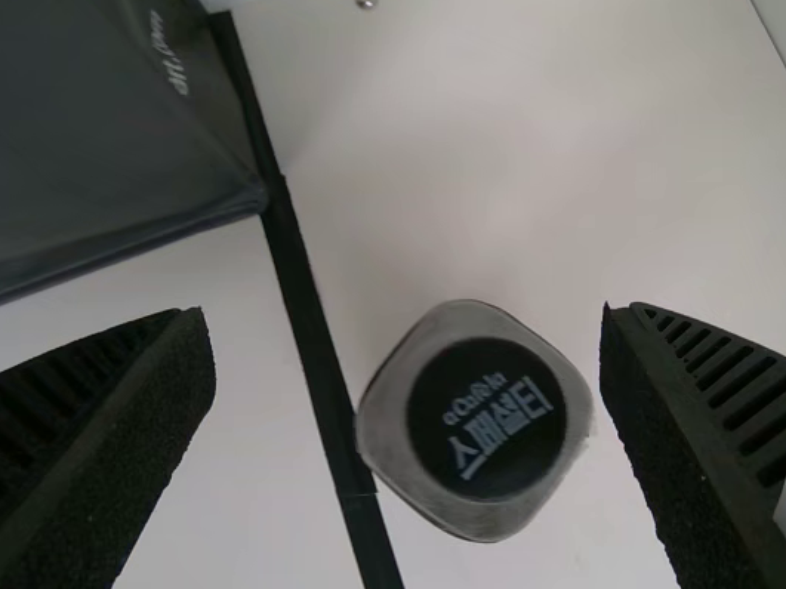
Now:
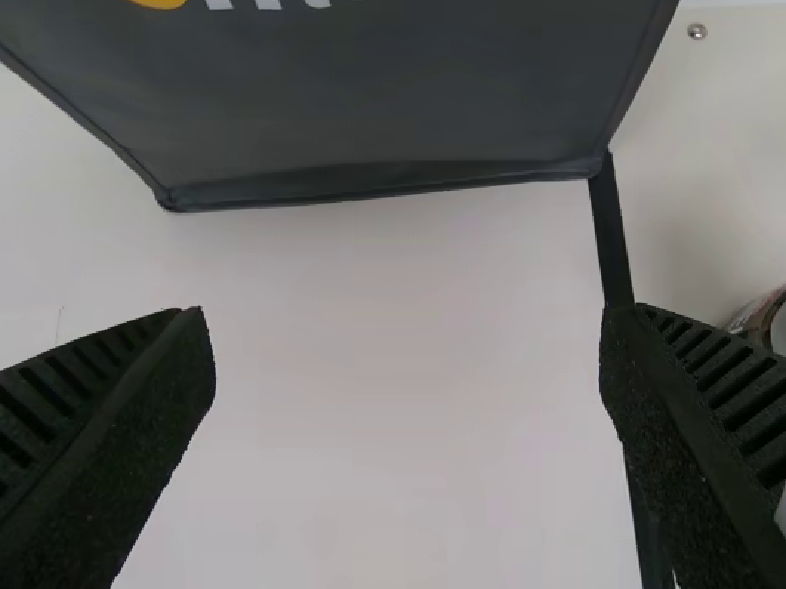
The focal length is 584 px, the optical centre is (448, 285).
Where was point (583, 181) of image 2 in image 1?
[256, 217]
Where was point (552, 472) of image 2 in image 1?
[270, 579]
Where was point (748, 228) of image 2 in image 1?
[454, 225]
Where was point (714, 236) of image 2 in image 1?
[416, 244]
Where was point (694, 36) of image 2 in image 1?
[365, 6]
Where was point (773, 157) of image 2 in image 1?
[472, 132]
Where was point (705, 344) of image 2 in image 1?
on the gripper
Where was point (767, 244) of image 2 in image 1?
[479, 239]
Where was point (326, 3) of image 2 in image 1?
out of view
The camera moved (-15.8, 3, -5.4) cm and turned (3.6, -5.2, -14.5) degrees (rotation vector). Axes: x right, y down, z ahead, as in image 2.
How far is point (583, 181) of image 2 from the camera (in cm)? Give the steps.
In image 1: (256, 217)
Lens distortion: small
Without the rotation = (256, 217) rotated by (-3.6, 5.2, 14.5) degrees = (332, 217)
Disparity in x = 332 - 583 = -251 px
Pixels from centre = 332 - 448 = -116 px
Depth = (focal length * move right - pixels from centre * move ahead) / disparity = (584 * (-15.8) - (-116) * (-5.4)) / (-251) = (-9227.2 - 626.4) / (-251) = -9853.6 / (-251) = 39.3 cm
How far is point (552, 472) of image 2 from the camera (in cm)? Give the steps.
In image 1: (270, 579)
Lens distortion: small
Without the rotation = (270, 579) rotated by (-3.6, 5.2, 14.5) degrees = (249, 569)
Disparity in x = 249 - 552 = -303 px
Pixels from centre = 249 - 448 = -199 px
Depth = (focal length * move right - pixels from centre * move ahead) / disparity = (584 * (-15.8) - (-199) * (-5.4)) / (-303) = (-9227.2 - 1074.6) / (-303) = -10301.8 / (-303) = 34.0 cm
